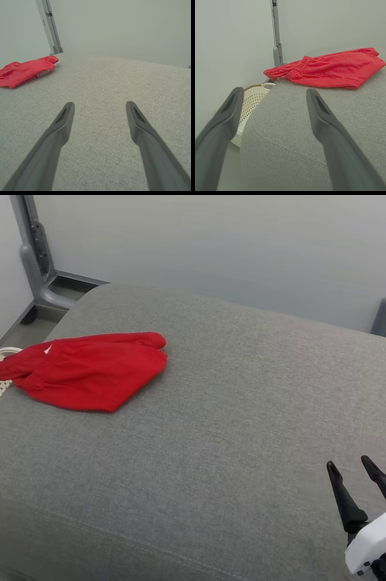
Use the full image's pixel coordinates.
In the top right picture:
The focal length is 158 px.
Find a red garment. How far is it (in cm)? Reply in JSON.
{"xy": [331, 69], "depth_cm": 37.4}
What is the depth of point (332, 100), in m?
0.322
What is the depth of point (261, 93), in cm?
77.5
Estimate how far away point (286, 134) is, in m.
0.287
